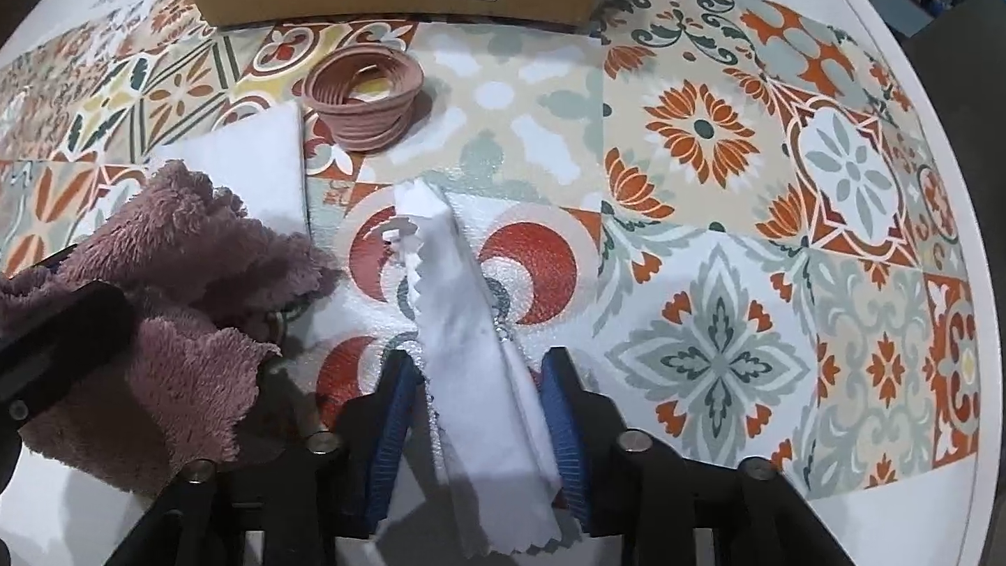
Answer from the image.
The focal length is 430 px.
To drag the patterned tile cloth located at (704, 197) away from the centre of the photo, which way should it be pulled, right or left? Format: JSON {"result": "right"}
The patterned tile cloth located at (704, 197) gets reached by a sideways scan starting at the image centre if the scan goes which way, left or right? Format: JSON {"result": "right"}
